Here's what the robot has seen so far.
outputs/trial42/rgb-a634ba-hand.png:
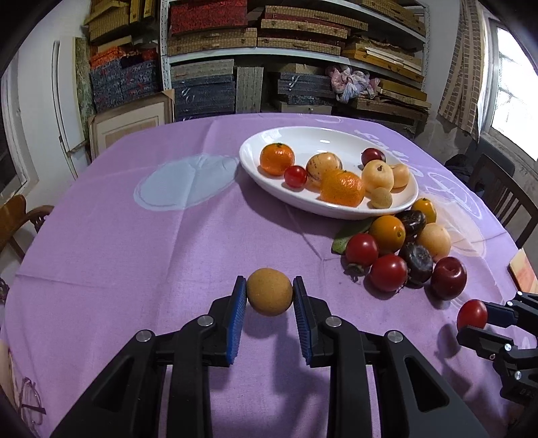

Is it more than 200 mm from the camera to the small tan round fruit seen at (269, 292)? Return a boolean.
False
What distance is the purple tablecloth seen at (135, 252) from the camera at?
Approximately 178 mm.
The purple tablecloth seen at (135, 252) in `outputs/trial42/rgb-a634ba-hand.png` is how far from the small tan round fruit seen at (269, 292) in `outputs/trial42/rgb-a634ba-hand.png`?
Approximately 154 mm.
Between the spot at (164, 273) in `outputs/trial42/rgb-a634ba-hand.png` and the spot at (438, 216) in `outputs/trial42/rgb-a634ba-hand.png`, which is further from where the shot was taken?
The spot at (438, 216) in `outputs/trial42/rgb-a634ba-hand.png`.
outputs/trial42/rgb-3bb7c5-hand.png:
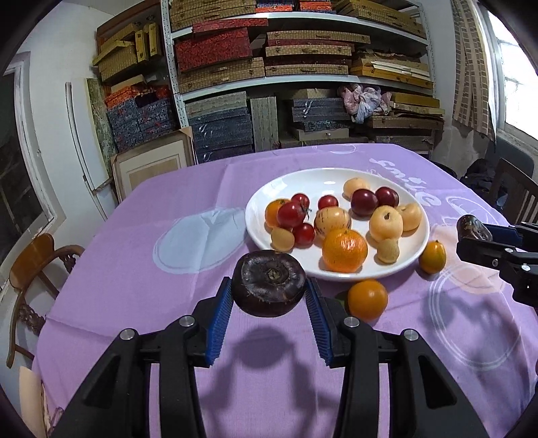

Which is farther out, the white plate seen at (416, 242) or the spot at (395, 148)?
The spot at (395, 148).
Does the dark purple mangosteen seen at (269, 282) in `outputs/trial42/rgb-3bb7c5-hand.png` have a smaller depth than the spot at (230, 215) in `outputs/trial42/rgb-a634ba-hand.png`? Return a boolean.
True
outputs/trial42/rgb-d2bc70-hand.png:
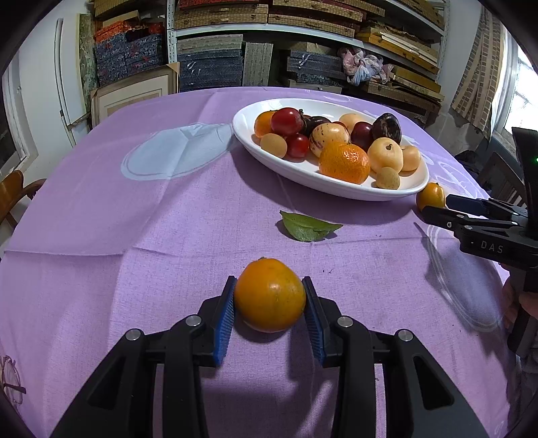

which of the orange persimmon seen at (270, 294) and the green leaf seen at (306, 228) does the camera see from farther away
The green leaf.
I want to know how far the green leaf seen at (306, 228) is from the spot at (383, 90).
Approximately 1375 mm.
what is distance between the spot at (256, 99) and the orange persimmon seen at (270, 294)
Approximately 454 mm.
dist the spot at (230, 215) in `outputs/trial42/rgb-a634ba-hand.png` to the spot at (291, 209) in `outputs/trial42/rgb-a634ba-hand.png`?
Approximately 67 mm.
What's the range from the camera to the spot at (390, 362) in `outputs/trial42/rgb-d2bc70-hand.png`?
Approximately 60 mm.
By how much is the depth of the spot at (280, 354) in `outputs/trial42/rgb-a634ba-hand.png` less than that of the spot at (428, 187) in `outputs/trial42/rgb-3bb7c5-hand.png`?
237 mm.
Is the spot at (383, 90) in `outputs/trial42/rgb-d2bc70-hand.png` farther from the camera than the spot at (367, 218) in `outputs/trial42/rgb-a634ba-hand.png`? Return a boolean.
True
